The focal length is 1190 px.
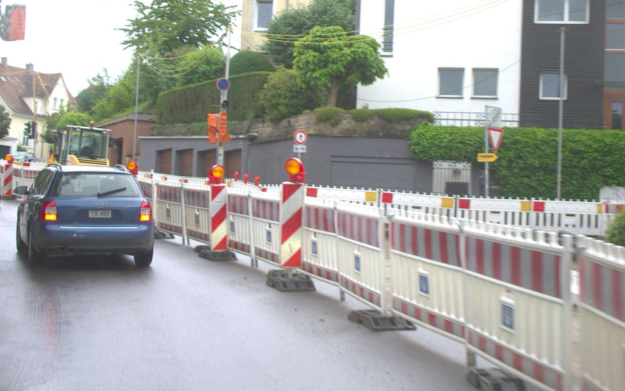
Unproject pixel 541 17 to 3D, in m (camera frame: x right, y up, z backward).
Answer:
(7.39, 5.69, -38.23)

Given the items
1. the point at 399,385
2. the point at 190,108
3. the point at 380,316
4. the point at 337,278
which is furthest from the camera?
the point at 190,108

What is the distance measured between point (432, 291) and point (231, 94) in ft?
115

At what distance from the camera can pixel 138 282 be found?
15.0m

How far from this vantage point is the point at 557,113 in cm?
3807

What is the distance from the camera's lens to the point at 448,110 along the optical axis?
38.8 metres

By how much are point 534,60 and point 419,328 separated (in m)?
28.6

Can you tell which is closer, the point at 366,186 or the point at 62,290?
the point at 62,290

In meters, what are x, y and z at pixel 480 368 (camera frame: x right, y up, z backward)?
(1.27, -1.29, -8.96)

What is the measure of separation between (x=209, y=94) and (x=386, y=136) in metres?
12.7

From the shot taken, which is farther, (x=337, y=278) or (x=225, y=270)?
(x=225, y=270)

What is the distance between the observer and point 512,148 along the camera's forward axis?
3509cm

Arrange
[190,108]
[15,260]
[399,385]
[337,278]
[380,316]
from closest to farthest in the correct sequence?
[399,385] → [380,316] → [337,278] → [15,260] → [190,108]

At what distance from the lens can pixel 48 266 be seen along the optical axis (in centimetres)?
1610

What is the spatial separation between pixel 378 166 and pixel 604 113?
7.61 m

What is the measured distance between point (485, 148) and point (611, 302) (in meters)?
29.2

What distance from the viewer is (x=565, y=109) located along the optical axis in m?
38.0

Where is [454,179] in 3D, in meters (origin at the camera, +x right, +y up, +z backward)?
(4.50, 0.52, -37.71)

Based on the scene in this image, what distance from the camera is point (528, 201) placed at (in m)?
33.4

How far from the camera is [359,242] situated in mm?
12350

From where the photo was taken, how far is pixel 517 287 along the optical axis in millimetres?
7816

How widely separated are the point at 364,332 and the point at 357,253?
1747mm

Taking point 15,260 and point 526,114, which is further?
point 526,114
